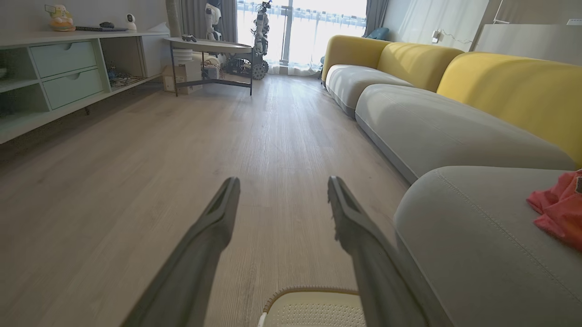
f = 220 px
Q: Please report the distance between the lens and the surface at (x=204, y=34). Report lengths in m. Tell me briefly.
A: Looks like 3.22m.
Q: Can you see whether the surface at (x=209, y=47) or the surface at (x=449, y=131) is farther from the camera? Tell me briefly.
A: The surface at (x=209, y=47) is the more distant one.
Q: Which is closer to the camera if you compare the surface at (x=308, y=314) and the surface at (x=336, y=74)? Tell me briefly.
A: The surface at (x=308, y=314) is the nearer one.
